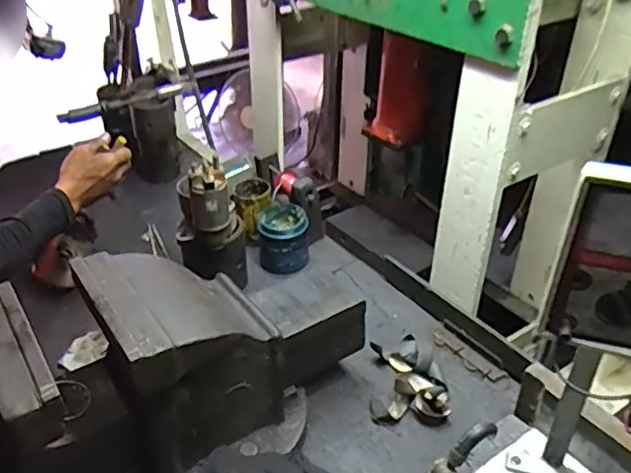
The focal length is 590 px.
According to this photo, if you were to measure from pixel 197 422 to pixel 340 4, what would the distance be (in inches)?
33.72

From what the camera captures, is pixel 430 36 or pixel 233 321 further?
pixel 430 36

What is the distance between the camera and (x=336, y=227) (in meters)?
1.554

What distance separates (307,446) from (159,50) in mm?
1251

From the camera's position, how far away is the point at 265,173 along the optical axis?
122.0 centimetres

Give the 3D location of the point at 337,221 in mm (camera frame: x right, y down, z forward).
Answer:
(58, -39, 1561)

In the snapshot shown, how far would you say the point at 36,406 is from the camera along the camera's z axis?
497 mm

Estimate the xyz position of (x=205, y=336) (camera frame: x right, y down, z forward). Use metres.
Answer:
(-0.115, 0.105, 0.604)

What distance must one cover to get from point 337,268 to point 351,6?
50.0 cm

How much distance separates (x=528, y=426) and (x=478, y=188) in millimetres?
389

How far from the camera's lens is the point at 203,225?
91.2 centimetres

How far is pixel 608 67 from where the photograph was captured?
1055mm

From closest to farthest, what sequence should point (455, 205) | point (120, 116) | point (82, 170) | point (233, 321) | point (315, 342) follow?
1. point (233, 321)
2. point (315, 342)
3. point (82, 170)
4. point (455, 205)
5. point (120, 116)

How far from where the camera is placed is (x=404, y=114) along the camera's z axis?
1.276m

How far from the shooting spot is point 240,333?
0.656 m

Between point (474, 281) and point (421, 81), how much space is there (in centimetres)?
42.8

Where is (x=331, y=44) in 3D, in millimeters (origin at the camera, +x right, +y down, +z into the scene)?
(42, -533, 1630)

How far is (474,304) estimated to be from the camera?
109.0 cm

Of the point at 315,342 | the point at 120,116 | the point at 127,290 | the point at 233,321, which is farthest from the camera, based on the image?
the point at 120,116

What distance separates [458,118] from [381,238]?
0.592m

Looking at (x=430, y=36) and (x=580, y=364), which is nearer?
(x=580, y=364)

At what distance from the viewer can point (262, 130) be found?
1.800m

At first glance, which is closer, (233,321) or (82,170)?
(233,321)
